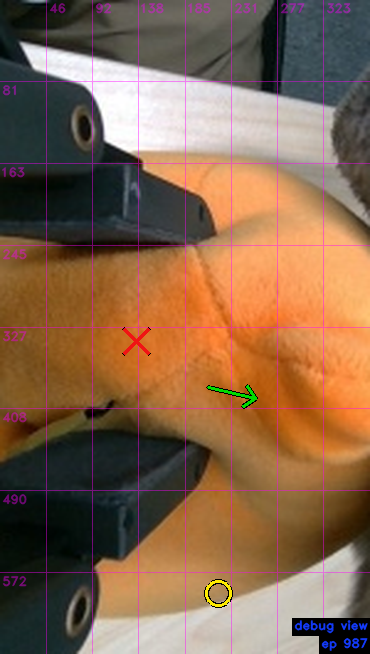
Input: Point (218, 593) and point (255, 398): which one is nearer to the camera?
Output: Point (255, 398).
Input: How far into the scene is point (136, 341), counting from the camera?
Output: About 8 centimeters.
